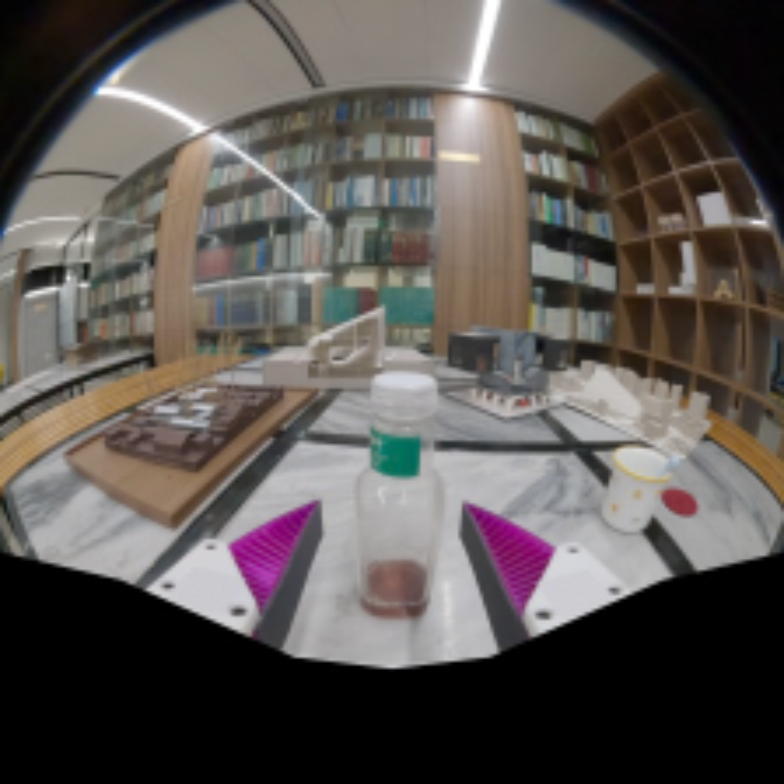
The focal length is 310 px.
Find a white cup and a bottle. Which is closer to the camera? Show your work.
White cup: pixel (638, 481), depth ~ 26.0 cm
Bottle: pixel (400, 495), depth ~ 18.6 cm
Compare the depths: 18.6 < 26.0
Closer to the camera: bottle
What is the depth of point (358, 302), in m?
2.341
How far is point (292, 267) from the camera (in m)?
2.301
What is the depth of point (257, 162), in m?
2.052
